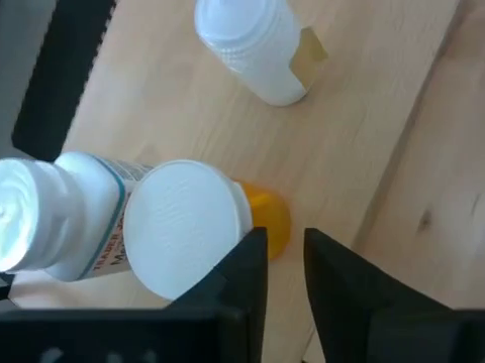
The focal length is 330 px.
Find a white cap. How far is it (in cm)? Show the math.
Pixel: (187, 220)
Opposite edges: (132, 270), (225, 175)
Apparent size = √((225 − 132)² + (270 − 175)²) = 133 px
True size ≈ 4.3 cm
Depth = focal length × true size ÷ apparent size = 330 × 4.3 ÷ 133 = 10.7 cm
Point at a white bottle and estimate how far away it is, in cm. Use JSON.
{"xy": [45, 208], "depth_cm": 10.7}
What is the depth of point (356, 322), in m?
0.063
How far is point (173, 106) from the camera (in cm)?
19.1
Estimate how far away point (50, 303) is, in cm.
21.4
